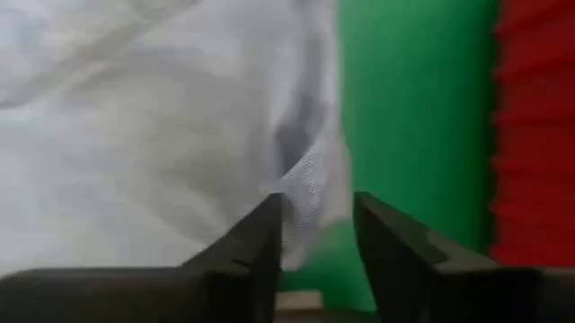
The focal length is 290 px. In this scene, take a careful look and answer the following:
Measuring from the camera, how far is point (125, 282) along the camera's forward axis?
3.4cm

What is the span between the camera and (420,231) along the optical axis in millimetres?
71

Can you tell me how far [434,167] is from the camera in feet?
0.709

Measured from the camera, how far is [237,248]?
0.064m

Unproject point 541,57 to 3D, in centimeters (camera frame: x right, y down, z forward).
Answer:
(15.2, -6.2, 17.1)

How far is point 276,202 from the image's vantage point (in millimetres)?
94

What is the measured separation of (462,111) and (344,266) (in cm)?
14.6

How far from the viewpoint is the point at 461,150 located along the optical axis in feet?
0.721

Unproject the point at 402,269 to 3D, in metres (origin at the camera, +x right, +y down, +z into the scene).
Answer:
(0.028, 0.026, 0.069)

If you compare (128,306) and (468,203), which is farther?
(468,203)

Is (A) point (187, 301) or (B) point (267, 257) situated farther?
(B) point (267, 257)

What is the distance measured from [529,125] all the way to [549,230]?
6.6 centimetres

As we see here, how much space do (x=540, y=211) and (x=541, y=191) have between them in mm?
12

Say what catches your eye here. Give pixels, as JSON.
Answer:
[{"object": "jeans", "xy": [301, 183]}]

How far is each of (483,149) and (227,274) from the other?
240 millimetres

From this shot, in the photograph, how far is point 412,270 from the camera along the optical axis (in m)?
0.064

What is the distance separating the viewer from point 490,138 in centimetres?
22.4

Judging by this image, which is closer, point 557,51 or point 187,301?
point 187,301
